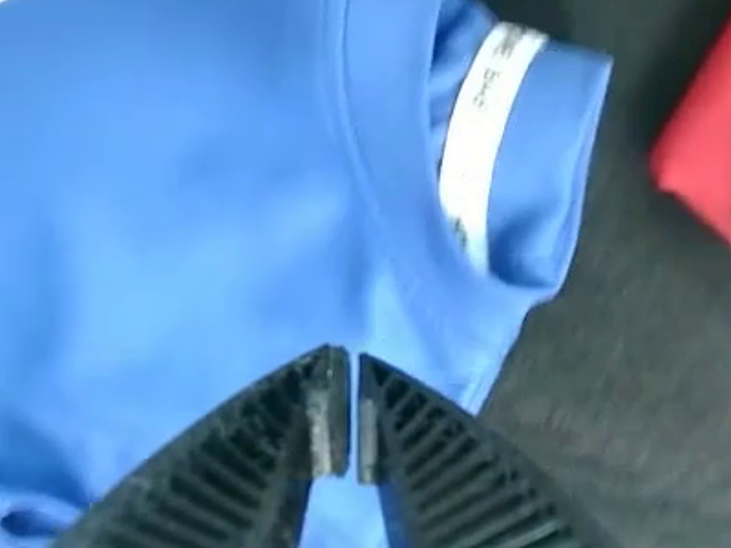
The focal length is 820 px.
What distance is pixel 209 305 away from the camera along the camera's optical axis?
0.655 feet

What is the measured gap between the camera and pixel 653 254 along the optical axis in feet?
0.675

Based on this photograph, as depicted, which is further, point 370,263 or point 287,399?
point 370,263

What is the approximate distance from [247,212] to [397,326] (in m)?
0.044

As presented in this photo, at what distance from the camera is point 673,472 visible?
0.221m

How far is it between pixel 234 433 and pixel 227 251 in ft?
0.303

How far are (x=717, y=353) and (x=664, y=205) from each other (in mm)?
43

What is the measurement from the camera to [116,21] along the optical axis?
18.6 cm

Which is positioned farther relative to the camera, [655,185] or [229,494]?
[655,185]

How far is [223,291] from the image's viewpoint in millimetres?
199

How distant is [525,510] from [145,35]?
139 millimetres

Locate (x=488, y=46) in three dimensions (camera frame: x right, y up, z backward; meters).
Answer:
(0.027, 0.050, -0.180)

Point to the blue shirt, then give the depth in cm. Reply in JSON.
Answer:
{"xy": [127, 145], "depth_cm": 19.2}

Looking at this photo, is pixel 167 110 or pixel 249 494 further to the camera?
pixel 167 110

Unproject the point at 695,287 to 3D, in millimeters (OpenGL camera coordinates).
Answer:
(84, -4, -208)

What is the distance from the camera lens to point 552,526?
9.3 cm

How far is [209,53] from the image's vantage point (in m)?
0.187

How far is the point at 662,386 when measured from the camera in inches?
8.46
